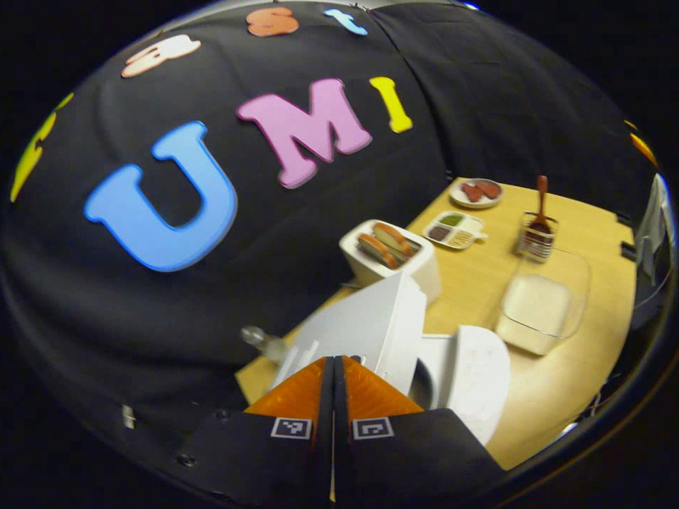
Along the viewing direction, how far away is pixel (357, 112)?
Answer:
~595 mm
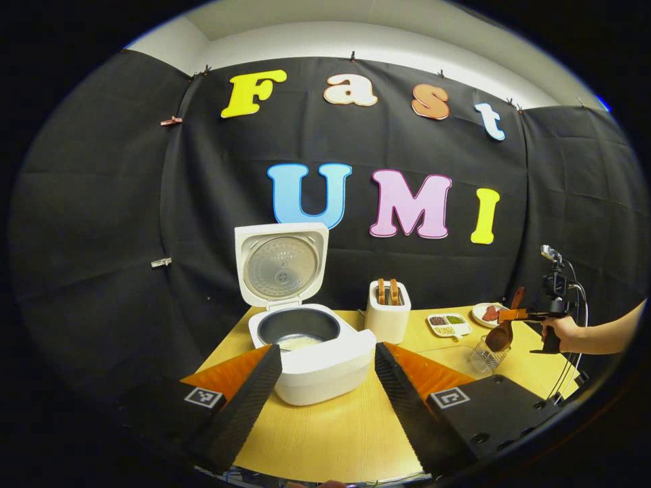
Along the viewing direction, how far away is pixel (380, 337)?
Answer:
~614 mm
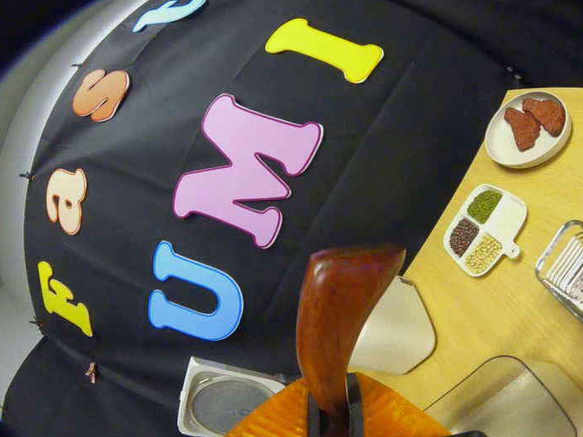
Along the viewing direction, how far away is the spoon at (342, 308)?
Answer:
~80 mm
